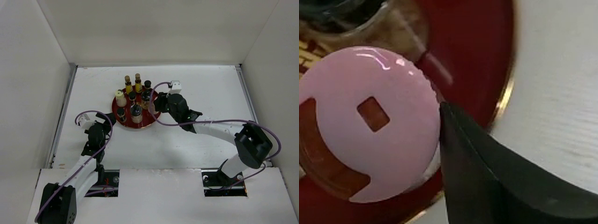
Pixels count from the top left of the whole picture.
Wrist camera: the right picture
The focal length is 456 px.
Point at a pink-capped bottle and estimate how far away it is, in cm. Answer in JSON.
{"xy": [371, 134], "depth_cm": 13.4}
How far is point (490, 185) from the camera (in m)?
0.081
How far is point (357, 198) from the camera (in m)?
0.135
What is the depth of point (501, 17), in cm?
29.7
